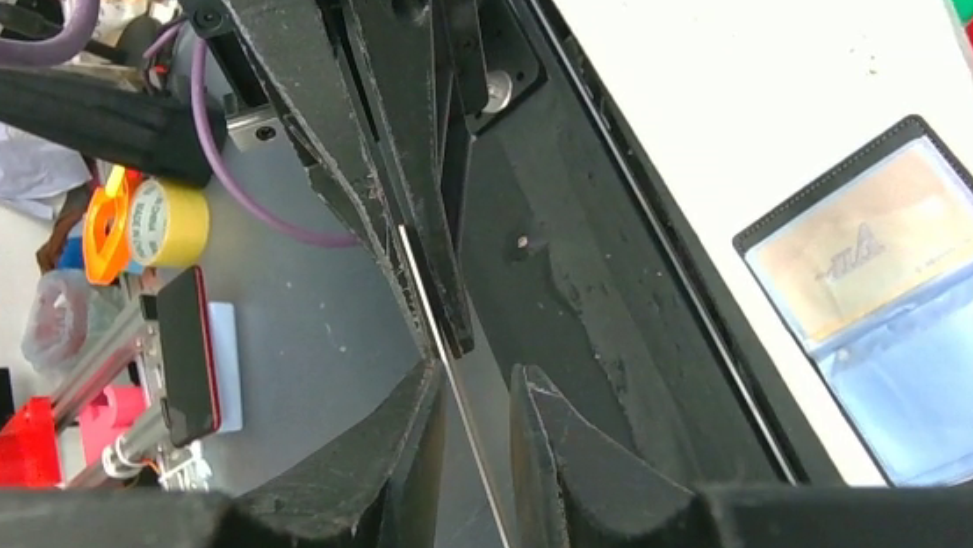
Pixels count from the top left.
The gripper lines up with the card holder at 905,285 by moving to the right.
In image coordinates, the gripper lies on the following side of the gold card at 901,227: left.
